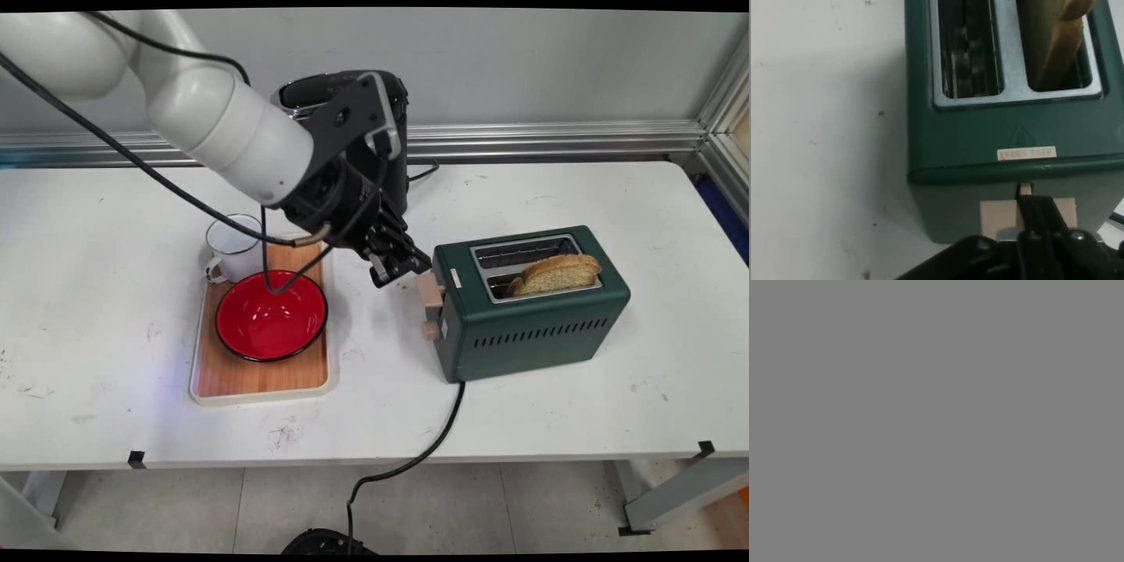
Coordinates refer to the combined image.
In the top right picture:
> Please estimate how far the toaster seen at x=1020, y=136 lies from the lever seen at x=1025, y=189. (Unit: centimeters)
2.9
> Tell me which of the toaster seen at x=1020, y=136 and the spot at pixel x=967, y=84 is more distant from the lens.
spot at pixel x=967, y=84
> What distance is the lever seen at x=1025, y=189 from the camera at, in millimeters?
252
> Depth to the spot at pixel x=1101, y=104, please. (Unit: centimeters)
25.2
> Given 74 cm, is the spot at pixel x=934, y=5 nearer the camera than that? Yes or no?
yes
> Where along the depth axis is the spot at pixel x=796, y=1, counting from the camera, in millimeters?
521
